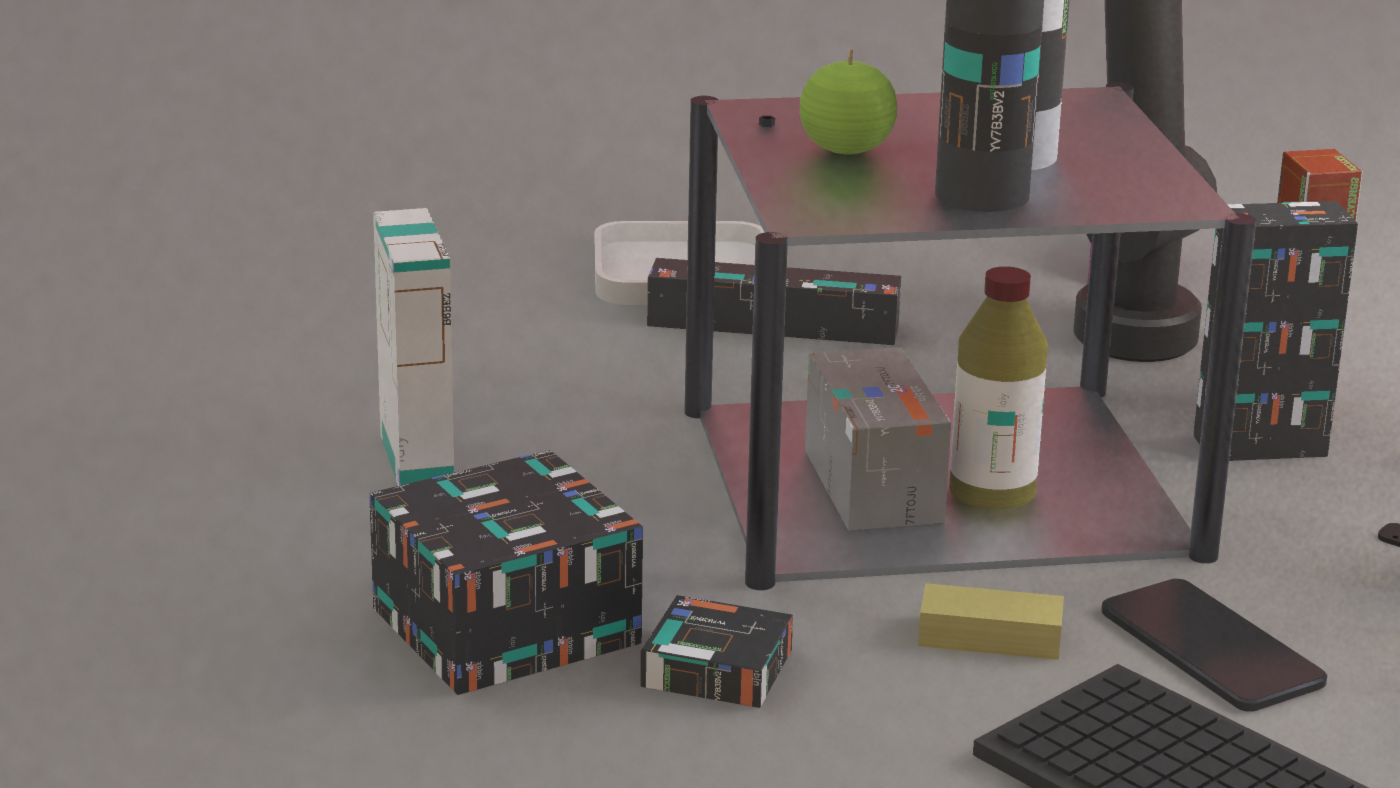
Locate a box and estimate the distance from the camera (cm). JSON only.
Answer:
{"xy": [877, 438], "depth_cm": 180.7}

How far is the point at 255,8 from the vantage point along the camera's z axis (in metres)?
2.88

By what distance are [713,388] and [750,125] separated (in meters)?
0.26

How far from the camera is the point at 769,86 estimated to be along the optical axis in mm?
2681

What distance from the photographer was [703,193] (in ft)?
6.32

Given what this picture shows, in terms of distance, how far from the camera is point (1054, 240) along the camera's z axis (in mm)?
2329

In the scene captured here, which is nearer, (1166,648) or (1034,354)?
(1166,648)

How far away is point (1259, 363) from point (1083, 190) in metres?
0.24

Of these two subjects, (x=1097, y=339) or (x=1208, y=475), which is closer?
(x=1208, y=475)

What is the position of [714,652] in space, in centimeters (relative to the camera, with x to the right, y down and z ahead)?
(0.9, 15.4, 164.5)

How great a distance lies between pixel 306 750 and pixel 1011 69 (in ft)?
1.93

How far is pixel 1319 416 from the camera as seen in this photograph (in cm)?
194.7

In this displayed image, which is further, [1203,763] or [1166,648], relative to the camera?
[1166,648]

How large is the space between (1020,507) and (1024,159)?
0.883ft

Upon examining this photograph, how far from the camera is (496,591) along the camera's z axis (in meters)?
1.63

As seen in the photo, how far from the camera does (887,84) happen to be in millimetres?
1794

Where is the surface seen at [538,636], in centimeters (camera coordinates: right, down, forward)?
(-9.7, 14.6, 166.0)

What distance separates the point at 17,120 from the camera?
2549mm
